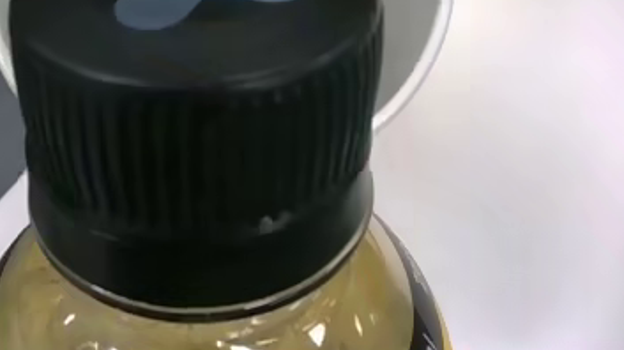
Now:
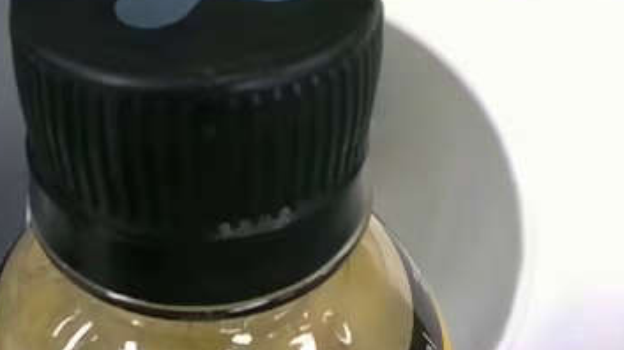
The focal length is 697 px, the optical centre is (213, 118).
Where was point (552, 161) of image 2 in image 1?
[514, 103]
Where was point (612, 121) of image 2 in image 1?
[572, 72]
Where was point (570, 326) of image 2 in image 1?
[532, 265]
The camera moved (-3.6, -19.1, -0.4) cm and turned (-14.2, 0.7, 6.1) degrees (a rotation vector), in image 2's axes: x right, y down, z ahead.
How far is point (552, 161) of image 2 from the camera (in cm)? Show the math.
In image 1: (514, 103)
Lens distortion: small
Without the rotation = (514, 103) rotated by (14.2, -0.7, -6.1) degrees = (504, -107)
Shift in y = -107 - 161 = -268 px
Pixels from centre = -107 - 118 = -225 px
Depth = (focal length * move down - pixels from centre * move ahead) / shift = (697 * (-19.1) - (-225) * (-0.4)) / (-268) = (-13312.7 - 90) / (-268) = -13402.7 / (-268) = 50.0 cm
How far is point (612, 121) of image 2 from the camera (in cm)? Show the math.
In image 1: (572, 72)
Lens distortion: small
Without the rotation = (572, 72) rotated by (14.2, -0.7, -6.1) degrees = (564, -147)
Shift in y = -147 - 121 = -268 px
Pixels from centre = -147 - 118 = -265 px
Depth = (focal length * move down - pixels from centre * move ahead) / shift = (697 * (-19.1) - (-265) * (-0.4)) / (-268) = (-13312.7 - 106) / (-268) = -13418.7 / (-268) = 50.1 cm
